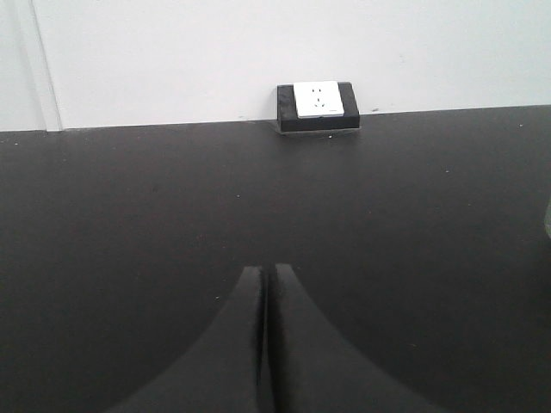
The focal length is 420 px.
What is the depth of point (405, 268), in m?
0.386
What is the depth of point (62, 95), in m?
0.824
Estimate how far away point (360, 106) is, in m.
0.882
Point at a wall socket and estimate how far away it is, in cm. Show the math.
Pixel: (318, 99)
Edge pixels: (295, 100), (340, 97)
Span in pixels = √((340 − 295)² + (100 − 97)²) = 45 px
Actual span ≈ 8.7 cm
Distance from the camera = focal length × actual span / span in pixels = 420 × 8.7 / 45 = 81.2 cm
